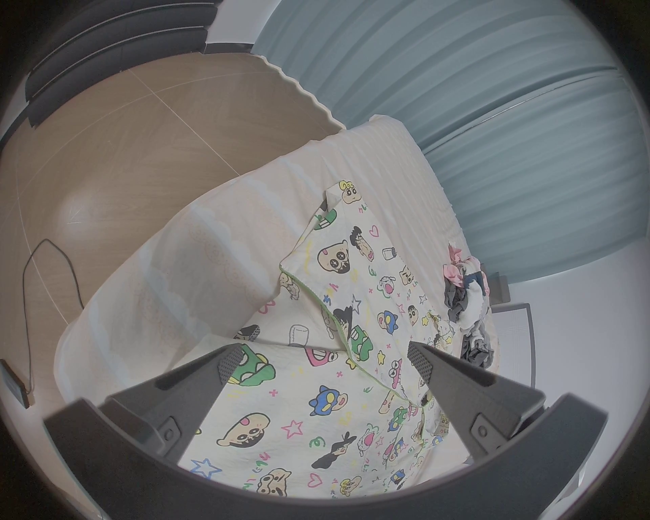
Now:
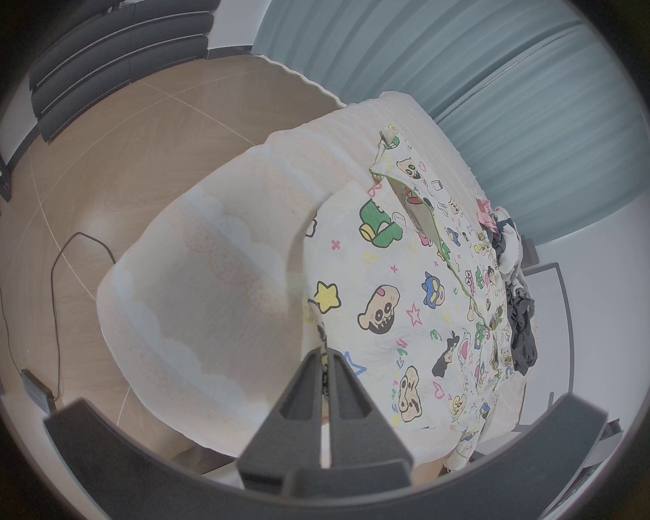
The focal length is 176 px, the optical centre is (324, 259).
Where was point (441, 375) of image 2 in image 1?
[325, 466]
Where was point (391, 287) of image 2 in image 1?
[260, 415]
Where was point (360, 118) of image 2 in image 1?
[304, 172]
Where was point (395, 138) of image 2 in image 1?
[332, 210]
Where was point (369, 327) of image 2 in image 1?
[230, 444]
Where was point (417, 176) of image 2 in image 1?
[345, 268]
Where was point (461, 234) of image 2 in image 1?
[406, 310]
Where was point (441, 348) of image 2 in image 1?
[323, 451]
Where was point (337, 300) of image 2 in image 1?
[199, 430]
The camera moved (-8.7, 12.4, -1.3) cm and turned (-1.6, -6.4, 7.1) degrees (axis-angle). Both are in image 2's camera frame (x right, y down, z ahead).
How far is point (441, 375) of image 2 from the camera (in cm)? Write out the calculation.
Same point in image 1: (325, 466)
Lens distortion: too large to triangulate
Estimated depth ≈ 15.5 cm
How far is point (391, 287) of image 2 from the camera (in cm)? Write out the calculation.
Same point in image 1: (260, 415)
Lens distortion: too large to triangulate
Estimated depth ≈ 15.1 cm
